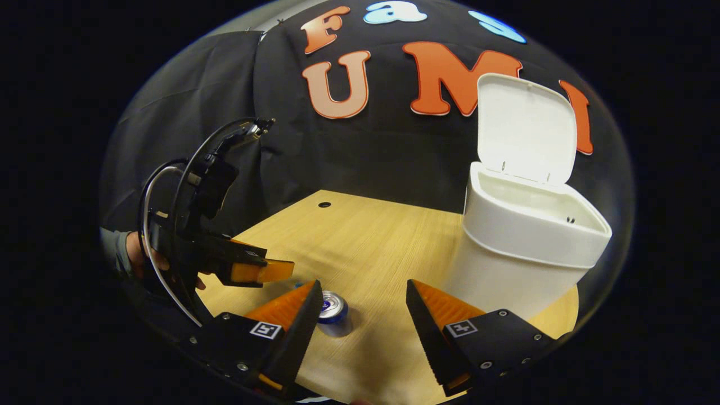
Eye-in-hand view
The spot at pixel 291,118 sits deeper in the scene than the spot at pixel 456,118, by 23.8 cm.
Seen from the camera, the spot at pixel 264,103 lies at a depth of 59.8 cm.
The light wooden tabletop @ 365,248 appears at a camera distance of 48.2 cm.
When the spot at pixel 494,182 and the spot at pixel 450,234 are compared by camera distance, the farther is the spot at pixel 450,234.
